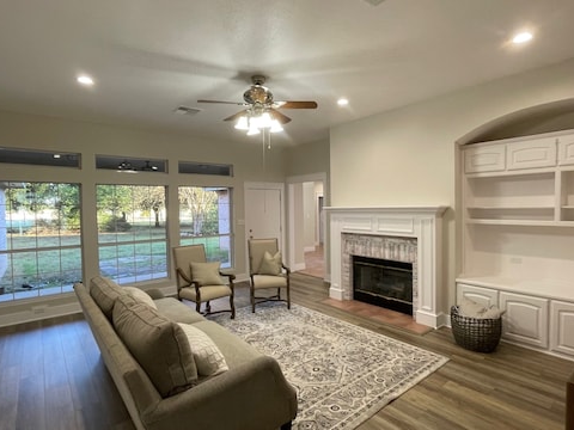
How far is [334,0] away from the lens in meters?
2.12

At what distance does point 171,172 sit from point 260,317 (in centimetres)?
306

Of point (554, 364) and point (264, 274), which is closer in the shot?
point (554, 364)

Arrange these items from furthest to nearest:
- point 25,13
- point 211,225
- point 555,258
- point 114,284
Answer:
1. point 211,225
2. point 555,258
3. point 114,284
4. point 25,13

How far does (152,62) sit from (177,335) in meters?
2.52

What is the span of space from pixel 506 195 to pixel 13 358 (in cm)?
578

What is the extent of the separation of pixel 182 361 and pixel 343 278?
3.70 metres

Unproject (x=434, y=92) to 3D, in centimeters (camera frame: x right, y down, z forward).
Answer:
(178, -147, 380)

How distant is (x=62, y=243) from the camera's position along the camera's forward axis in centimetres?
490

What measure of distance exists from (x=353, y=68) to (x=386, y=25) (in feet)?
2.45

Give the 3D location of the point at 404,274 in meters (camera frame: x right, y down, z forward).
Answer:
(1.66, 0.83, 4.45)

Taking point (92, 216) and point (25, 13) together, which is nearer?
point (25, 13)

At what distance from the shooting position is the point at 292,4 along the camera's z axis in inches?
84.9

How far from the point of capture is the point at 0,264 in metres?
4.51

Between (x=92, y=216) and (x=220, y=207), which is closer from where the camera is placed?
(x=92, y=216)

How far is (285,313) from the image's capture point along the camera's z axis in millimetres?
4517

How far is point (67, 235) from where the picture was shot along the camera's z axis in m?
4.92

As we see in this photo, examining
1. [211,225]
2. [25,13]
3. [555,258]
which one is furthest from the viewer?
[211,225]

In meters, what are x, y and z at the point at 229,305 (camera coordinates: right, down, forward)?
(-0.90, 1.41, 5.02)

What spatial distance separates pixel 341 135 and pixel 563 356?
3.87 meters

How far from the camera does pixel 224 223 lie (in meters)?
6.60

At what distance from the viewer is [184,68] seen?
122 inches

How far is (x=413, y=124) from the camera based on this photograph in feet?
13.8
